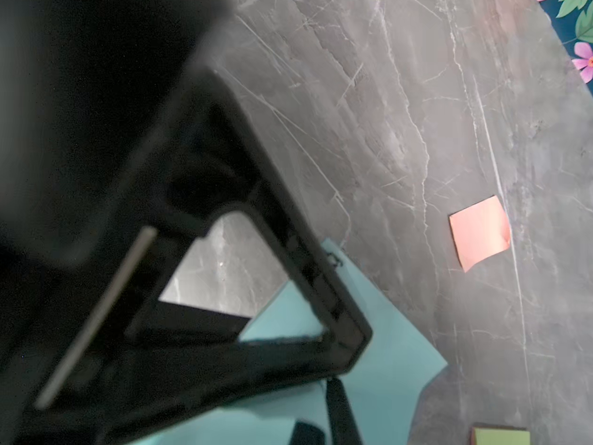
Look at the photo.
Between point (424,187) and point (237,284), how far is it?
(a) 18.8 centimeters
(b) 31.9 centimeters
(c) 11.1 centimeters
(a) 18.8 centimeters
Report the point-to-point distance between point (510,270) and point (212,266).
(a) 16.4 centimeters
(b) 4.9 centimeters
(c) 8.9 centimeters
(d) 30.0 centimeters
(d) 30.0 centimeters
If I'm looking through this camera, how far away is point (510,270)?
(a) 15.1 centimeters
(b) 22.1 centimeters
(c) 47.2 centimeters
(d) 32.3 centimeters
(d) 32.3 centimeters
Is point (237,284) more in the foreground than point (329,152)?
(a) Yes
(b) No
(a) Yes
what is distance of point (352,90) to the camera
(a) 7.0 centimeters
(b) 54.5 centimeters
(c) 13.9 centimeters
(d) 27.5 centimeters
(d) 27.5 centimeters
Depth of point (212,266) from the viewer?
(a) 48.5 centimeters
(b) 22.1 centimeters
(b) 22.1 centimeters
